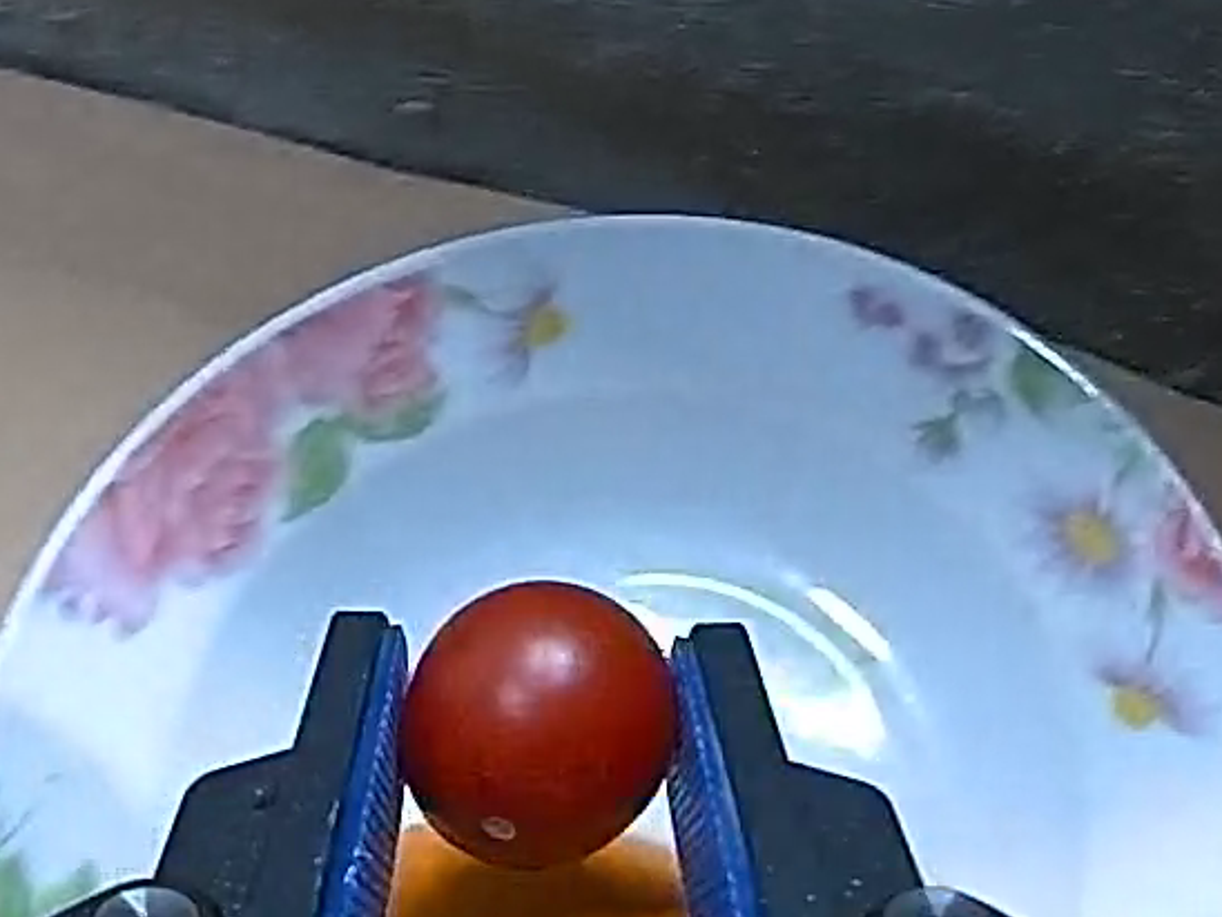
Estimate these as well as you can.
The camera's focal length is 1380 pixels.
With respect to the red cherry tomato @ x=538, y=726, what is the relative position of the plate @ x=955, y=467 along the camera's left/right, up/down and forward/back axes? In cm, please. Count right and down and forward as positive.
=> (6.2, -1.0, 8.7)
From this view, does the red cherry tomato @ x=538, y=726 appear wider than 5 cm? True or false?
=> False
